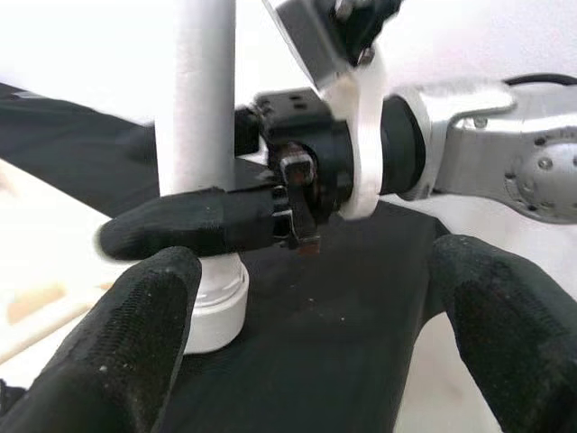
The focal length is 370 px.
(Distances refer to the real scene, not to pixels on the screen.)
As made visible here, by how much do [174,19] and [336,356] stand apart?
0.247m

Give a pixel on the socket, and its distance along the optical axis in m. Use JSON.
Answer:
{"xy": [216, 307], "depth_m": 0.246}

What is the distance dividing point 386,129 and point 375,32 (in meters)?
0.050

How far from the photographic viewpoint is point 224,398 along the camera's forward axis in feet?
0.822

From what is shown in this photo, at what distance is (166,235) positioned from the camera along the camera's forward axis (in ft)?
0.482

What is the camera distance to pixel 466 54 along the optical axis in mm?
343

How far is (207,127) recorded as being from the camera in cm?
16.9

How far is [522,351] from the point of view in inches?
2.59

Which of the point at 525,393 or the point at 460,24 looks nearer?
the point at 525,393

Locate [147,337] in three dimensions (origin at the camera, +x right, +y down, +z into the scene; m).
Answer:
(-0.027, 0.023, 0.069)

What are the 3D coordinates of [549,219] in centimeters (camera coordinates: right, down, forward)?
(12.8, 0.2, 18.1)

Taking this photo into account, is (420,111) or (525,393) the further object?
(420,111)

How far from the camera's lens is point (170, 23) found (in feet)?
0.512

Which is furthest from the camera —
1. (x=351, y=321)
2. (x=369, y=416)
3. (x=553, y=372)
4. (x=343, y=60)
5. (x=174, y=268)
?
(x=351, y=321)

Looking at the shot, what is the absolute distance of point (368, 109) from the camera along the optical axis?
15.8cm

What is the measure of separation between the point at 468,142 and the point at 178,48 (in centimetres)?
13.9

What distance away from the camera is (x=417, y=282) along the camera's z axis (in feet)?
1.197

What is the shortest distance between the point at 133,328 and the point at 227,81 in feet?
0.430
